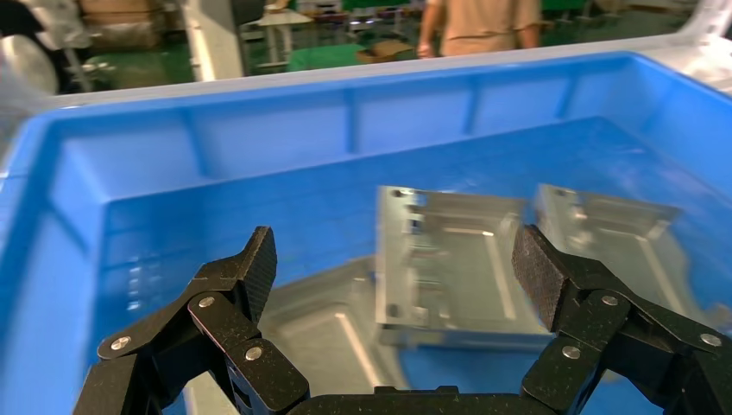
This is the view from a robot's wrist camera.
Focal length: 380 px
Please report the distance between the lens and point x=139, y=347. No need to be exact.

9 cm

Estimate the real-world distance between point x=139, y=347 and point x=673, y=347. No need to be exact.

13 cm

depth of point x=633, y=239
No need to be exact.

28 cm

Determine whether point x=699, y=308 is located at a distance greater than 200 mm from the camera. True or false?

true

